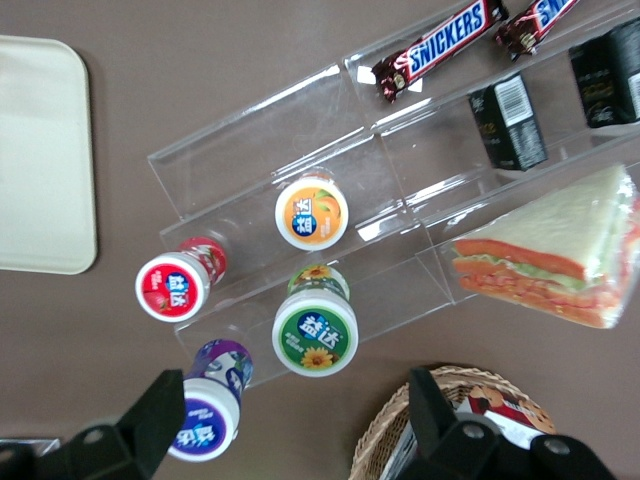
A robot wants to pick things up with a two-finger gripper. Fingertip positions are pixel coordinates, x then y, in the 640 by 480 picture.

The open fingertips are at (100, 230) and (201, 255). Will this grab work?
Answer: No

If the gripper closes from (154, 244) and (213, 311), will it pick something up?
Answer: Yes

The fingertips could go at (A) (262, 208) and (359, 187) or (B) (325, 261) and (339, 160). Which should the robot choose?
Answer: A

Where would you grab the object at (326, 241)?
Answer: [[269, 193], [357, 225]]

